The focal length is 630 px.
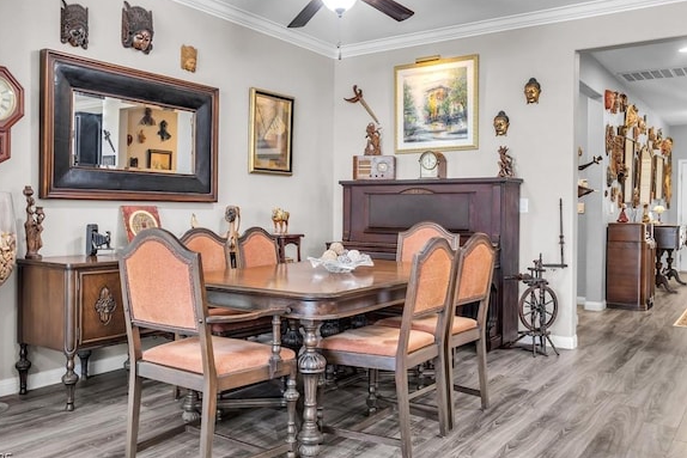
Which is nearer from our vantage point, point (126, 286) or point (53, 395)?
point (126, 286)

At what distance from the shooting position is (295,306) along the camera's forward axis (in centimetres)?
262

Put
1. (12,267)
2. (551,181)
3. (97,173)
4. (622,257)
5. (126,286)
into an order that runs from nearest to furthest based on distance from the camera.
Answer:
(126,286) → (12,267) → (97,173) → (551,181) → (622,257)

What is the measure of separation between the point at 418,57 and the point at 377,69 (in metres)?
0.45

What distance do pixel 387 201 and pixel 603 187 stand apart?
2.97 m

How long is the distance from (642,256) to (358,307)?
5.36 meters

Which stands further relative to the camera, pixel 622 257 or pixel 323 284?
pixel 622 257

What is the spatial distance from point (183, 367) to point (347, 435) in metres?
0.87

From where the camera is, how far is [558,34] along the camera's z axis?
16.8 feet

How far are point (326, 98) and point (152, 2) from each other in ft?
7.11

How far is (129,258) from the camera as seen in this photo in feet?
8.31

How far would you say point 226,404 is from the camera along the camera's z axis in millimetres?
2992

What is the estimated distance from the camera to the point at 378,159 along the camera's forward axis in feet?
19.2

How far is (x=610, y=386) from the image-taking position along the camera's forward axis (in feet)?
13.1

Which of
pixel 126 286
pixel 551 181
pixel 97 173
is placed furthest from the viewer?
pixel 551 181

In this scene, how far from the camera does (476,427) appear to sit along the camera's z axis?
318 cm

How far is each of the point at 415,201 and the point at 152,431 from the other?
10.1 ft

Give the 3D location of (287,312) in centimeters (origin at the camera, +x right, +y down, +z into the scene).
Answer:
(-23, 35, 263)

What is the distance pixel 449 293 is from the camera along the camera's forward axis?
301cm

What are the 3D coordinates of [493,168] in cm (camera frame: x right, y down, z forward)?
(130, -53, 544)

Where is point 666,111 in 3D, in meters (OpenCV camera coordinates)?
(5.10, -1.86, 10.00)

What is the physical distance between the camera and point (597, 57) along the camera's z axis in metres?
6.43

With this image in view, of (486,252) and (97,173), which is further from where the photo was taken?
(97,173)
